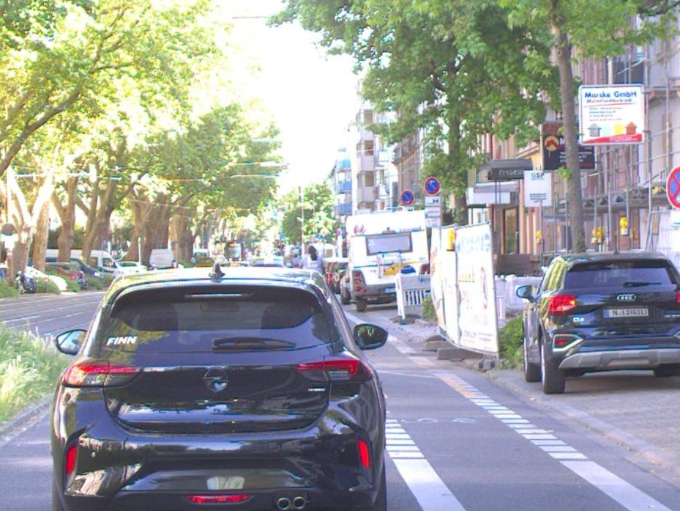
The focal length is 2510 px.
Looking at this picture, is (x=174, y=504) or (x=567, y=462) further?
(x=567, y=462)

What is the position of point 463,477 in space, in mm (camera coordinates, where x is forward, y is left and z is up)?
(17003, -838, -1495)

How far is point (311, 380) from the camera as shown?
11894mm

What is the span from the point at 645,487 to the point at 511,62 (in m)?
35.7

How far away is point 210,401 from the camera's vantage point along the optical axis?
38.9 ft

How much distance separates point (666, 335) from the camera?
26818 millimetres

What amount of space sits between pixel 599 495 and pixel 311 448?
4.60 metres

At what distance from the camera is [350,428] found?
38.8 ft

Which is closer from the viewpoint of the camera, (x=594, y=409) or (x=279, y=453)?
(x=279, y=453)

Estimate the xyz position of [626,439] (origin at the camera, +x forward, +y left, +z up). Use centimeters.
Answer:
(2129, -243, -155)

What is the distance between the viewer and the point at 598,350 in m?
26.9

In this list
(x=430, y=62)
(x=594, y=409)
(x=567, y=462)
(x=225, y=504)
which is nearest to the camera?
(x=225, y=504)

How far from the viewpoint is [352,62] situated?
185 feet

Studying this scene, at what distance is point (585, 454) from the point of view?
19.3 m

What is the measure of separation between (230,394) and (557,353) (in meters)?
17.2

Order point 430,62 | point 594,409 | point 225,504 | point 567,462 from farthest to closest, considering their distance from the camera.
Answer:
point 430,62
point 594,409
point 567,462
point 225,504

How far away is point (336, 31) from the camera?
53885mm

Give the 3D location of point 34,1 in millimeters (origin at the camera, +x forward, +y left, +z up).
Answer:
(64648, 7892, 6489)

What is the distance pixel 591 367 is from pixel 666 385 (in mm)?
1556

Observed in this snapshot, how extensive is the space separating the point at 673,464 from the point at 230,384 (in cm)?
762

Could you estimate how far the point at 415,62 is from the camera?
5552cm

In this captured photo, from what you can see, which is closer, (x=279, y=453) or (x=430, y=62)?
(x=279, y=453)

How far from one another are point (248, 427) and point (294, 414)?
9.4 inches
